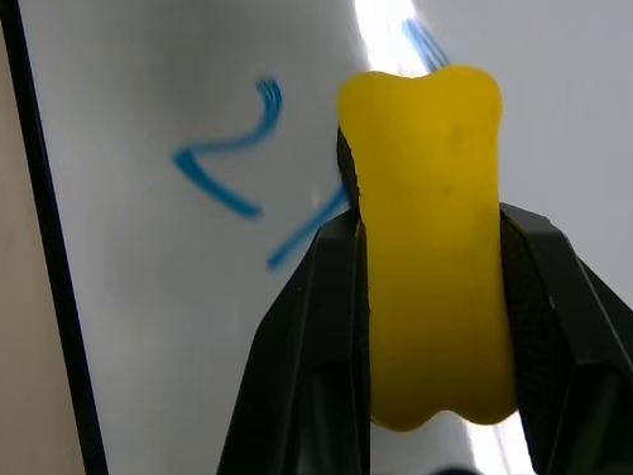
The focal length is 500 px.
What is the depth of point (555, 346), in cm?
6.5
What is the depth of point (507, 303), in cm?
8.4
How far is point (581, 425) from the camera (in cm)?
6.4
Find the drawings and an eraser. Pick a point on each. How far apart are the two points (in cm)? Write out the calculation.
Drawings: pixel (216, 185), depth ≈ 12.3 cm
Eraser: pixel (430, 258), depth ≈ 8.4 cm
Difference across the image ≈ 5.0 cm
Depth difference = 12.3 - 8.4 = 3.9 cm
Straight-line distance = sqrt(difference across the image^2 + depth difference^2) = sqrt(5.0^2 + 3.9^2) = 6.3 cm
